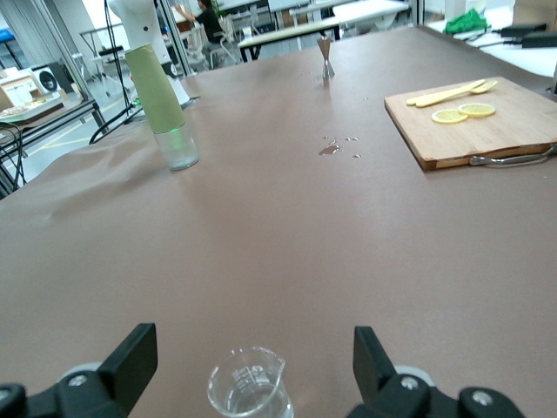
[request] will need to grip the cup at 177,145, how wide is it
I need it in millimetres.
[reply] Somewhere near 67 mm.
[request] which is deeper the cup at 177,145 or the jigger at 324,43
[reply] The jigger, I'd say.
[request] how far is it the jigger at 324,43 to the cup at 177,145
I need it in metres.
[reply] Somewhere around 0.642 m.
